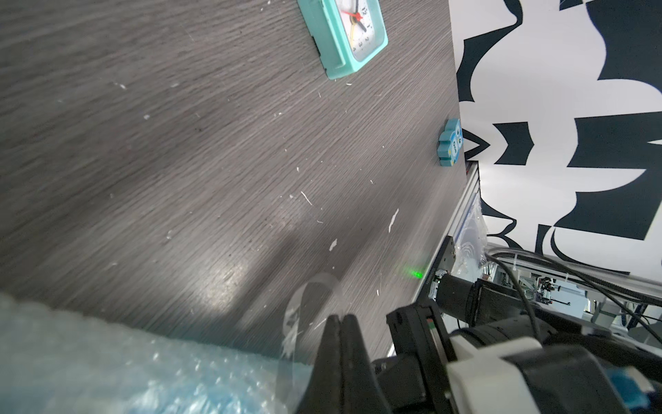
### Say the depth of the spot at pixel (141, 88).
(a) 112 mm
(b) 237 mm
a

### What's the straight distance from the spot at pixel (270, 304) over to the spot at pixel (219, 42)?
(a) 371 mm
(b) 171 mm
b

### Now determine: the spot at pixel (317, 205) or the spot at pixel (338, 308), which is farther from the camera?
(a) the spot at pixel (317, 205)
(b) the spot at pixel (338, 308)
b

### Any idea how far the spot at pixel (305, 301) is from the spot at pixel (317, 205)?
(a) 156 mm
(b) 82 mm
b

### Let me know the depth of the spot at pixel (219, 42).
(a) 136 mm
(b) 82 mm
a

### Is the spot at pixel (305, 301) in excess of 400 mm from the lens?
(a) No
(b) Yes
a

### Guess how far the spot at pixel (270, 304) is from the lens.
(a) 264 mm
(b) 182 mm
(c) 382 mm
b

